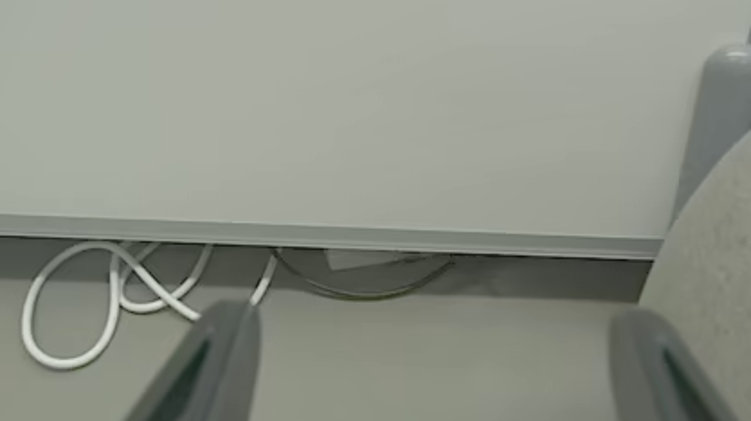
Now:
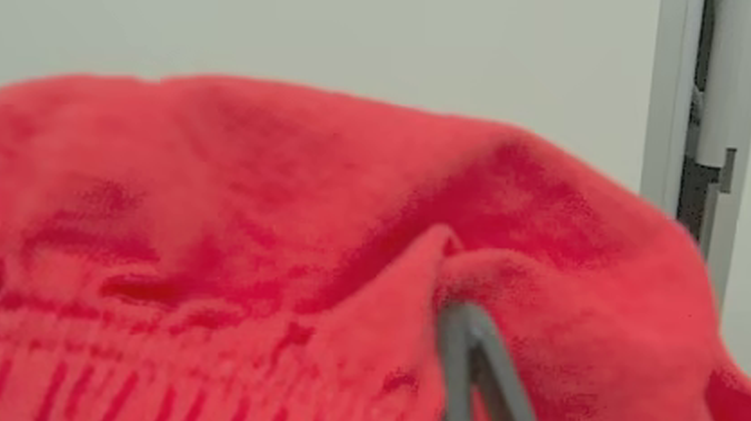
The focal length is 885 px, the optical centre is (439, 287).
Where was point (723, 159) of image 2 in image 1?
out of view
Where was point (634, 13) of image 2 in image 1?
out of view
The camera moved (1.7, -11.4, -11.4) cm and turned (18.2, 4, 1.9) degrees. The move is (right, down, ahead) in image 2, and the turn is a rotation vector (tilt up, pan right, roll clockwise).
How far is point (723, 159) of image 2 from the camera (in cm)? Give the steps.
Same point in image 1: out of view, so can't triangulate
Depth by eye ~ 65.1 cm
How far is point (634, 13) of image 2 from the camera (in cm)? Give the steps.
Same point in image 1: out of view, so can't triangulate
Depth by eye ~ 61.3 cm
